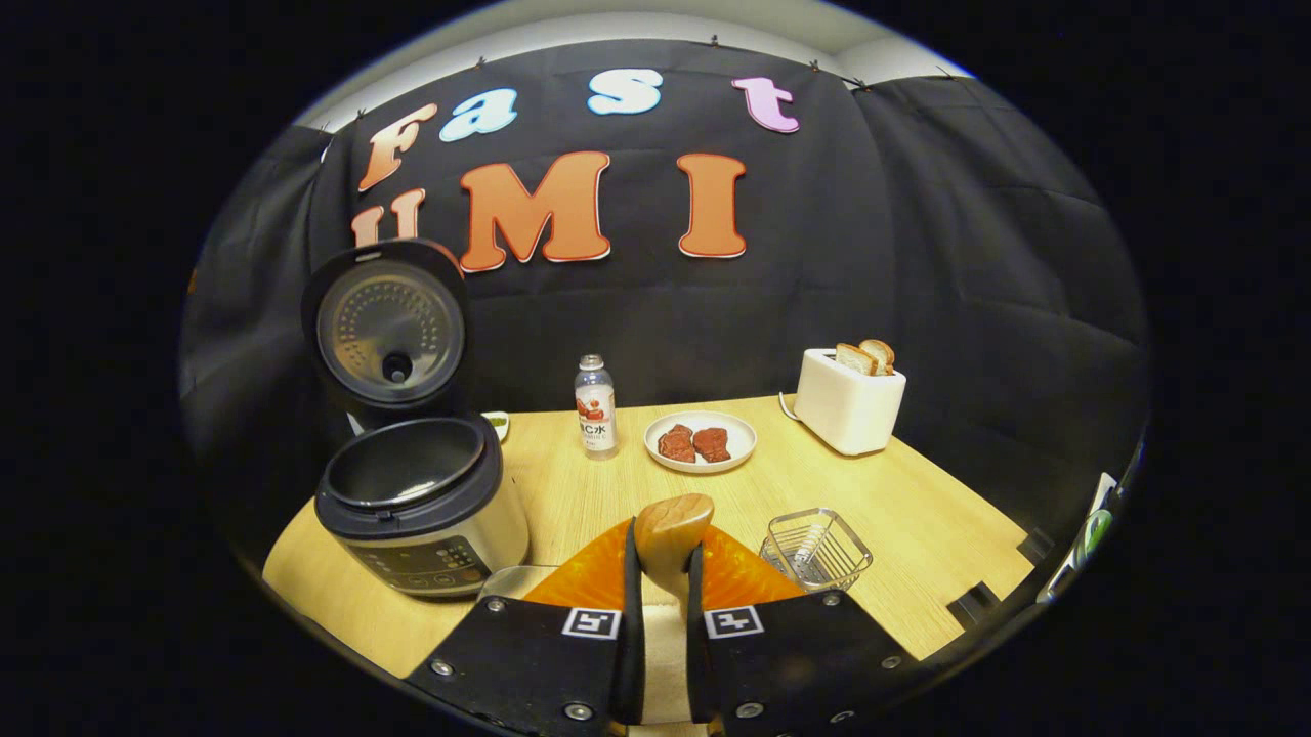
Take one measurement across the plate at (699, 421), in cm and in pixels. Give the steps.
Actual span ≈ 20.8 cm
Edges: (644, 442), (756, 442)
Span in pixels = 756 - 644 = 112 px
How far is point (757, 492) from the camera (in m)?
0.443
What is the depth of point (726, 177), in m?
0.643
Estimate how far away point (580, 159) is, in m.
0.583
